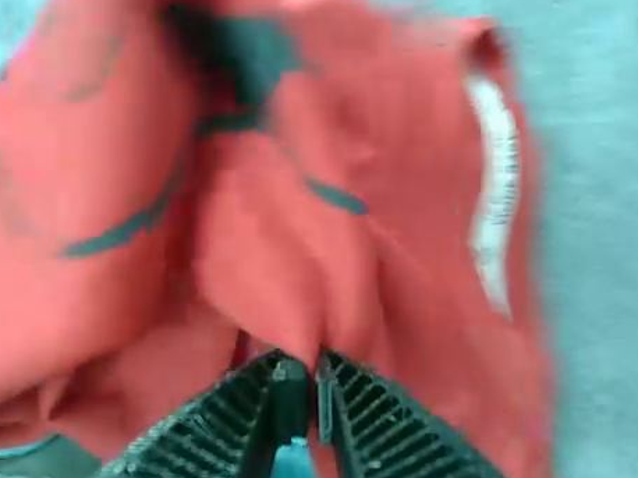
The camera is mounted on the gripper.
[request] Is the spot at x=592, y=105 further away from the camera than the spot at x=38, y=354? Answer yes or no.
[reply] Yes
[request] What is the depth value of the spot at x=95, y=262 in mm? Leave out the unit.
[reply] 135
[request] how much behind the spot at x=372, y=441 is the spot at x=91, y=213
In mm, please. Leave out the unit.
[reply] 41
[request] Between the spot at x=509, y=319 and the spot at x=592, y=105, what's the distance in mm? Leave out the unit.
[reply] 79
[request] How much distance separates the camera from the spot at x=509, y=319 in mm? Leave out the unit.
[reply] 189
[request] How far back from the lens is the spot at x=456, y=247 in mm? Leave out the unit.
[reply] 182
